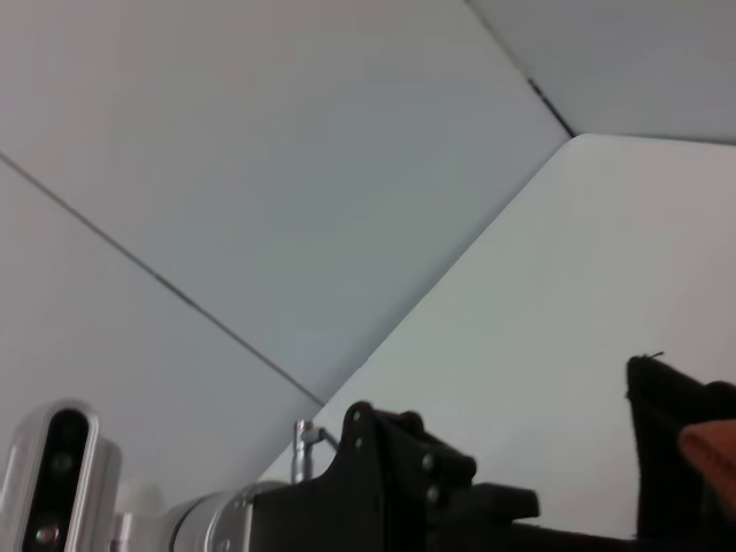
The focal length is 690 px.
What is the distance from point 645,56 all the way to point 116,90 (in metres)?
0.437

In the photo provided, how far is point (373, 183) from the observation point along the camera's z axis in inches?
27.75

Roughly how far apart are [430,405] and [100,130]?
37.3 cm

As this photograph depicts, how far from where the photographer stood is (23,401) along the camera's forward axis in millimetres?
649

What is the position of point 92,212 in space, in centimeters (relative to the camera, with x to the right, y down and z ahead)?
(-25.2, -5.8, 62.3)

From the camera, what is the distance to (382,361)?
0.718 metres

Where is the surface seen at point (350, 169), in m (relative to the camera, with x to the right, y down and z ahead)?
(-0.026, -0.108, 0.693)

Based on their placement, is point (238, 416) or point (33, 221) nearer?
point (33, 221)

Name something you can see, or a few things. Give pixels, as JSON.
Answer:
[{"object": "bag", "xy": [673, 454]}]

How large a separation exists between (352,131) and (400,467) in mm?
503

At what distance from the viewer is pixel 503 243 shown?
0.706 meters

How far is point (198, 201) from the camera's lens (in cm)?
65.2

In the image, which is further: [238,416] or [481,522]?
[238,416]

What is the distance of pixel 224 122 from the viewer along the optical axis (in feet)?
2.098

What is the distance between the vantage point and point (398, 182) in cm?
71.5

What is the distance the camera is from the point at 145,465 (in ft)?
2.318

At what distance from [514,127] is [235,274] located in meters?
0.330

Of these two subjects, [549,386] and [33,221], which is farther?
[33,221]
